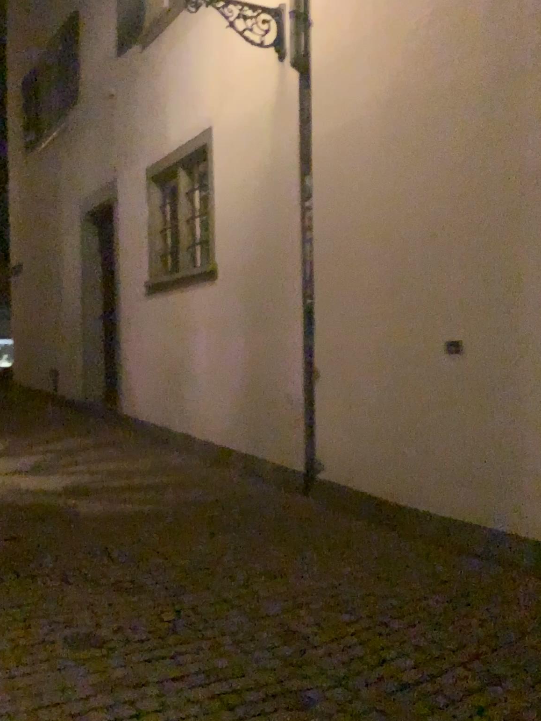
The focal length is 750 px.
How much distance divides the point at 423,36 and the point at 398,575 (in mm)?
3246

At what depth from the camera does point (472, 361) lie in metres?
4.43

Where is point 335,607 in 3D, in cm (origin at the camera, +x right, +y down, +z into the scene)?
(32, 120, 368)

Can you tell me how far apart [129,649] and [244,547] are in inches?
57.2

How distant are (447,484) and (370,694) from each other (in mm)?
1935

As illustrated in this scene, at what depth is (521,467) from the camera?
416 centimetres

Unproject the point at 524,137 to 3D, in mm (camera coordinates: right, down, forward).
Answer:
(1366, -1198, 4074)

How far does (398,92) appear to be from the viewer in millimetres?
4896

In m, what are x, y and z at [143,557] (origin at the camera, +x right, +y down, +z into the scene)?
(-0.75, 1.16, 4.40)

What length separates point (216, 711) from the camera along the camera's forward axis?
2.72 meters

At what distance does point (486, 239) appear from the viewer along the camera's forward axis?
4.32m

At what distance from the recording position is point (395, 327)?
496 cm

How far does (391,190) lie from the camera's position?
4965 mm

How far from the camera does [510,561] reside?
4110mm

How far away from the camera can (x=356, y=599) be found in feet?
12.3

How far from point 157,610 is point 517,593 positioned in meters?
1.77
